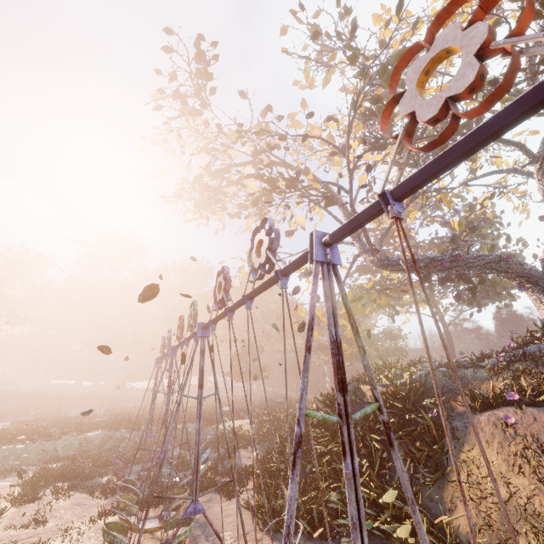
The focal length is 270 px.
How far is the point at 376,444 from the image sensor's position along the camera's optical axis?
31.1 ft

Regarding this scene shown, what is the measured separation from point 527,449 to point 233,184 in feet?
69.5

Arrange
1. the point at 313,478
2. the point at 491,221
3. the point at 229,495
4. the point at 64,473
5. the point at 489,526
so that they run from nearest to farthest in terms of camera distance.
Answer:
the point at 489,526, the point at 313,478, the point at 229,495, the point at 64,473, the point at 491,221

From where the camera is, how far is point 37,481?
14.0 m

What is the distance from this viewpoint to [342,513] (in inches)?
324

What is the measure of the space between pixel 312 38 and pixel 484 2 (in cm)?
1157

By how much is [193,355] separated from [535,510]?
29.3 feet

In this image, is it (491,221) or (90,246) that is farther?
(90,246)

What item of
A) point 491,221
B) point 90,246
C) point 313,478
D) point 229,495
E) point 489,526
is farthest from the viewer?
point 90,246

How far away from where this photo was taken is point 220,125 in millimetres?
16438

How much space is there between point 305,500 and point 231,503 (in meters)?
3.98

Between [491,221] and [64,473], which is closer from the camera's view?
[64,473]

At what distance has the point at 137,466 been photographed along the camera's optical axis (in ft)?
53.3

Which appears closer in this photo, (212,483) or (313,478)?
(313,478)

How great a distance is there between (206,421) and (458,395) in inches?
749

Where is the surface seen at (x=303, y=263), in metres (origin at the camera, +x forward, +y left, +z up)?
(3.80, -0.43, 0.11)

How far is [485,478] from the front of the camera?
24.2 ft

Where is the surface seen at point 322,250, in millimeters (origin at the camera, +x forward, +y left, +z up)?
(3322, -618, 265)

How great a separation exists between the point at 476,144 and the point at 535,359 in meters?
13.9

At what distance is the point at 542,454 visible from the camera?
23.2 feet

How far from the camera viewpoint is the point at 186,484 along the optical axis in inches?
508

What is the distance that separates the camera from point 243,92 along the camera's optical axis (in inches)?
619

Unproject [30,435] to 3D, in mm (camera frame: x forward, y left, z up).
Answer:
(20109, 17878, -12097)
